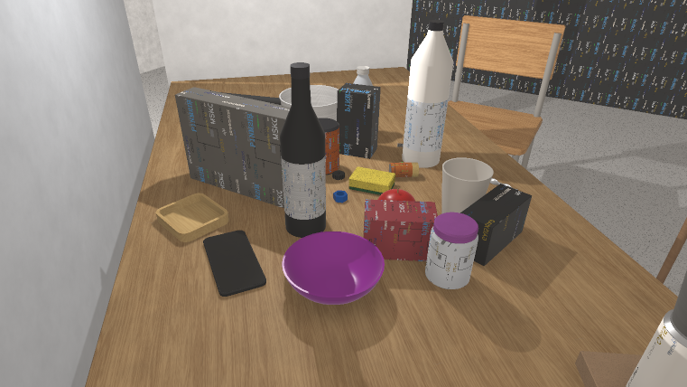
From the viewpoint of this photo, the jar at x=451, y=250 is sixty-seven centimetres away.
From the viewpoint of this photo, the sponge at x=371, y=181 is ninety-five centimetres away.
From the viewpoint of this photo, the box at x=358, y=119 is one hundred five centimetres away.
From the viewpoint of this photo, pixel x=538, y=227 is eighty-six centimetres away.
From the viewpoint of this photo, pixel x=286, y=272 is sixty-nine centimetres away.
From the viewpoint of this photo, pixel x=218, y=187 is ninety-seven centimetres away.
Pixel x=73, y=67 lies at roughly ninety-three centimetres from the camera.
